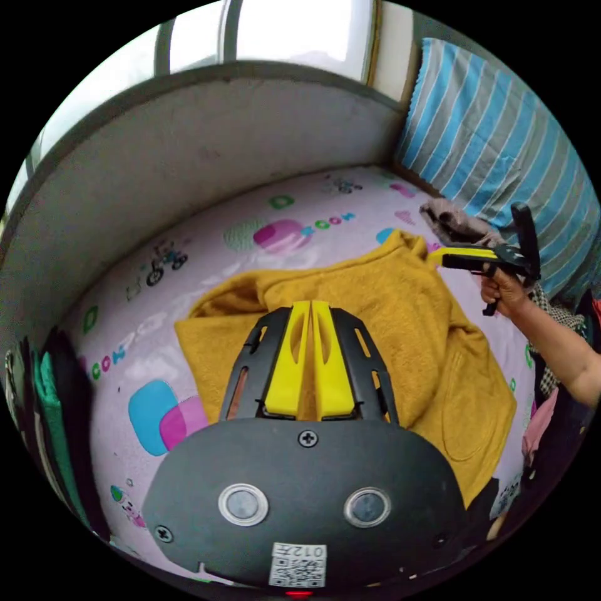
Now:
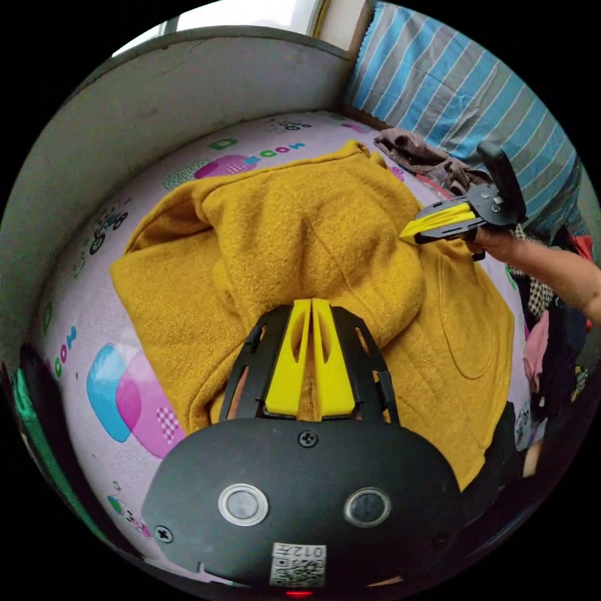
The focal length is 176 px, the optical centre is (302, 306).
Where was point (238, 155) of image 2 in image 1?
[294, 221]
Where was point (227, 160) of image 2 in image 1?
[284, 226]
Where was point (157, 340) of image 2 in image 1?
[218, 402]
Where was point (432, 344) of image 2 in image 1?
[428, 433]
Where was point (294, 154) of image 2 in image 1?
[345, 228]
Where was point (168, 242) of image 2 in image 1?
[231, 316]
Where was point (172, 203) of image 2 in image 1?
[239, 285]
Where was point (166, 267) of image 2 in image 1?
[228, 341]
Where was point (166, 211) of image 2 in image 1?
[234, 290]
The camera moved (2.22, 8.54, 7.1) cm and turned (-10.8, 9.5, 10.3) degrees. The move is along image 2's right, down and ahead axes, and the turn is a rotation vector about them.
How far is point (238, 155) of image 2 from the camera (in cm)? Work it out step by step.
Match in image 1: (294, 221)
Lens distortion: too large to triangulate
Depth ≈ 36.4 cm
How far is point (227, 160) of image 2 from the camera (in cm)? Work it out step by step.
Match in image 1: (284, 226)
Lens distortion: too large to triangulate
Depth ≈ 35.1 cm
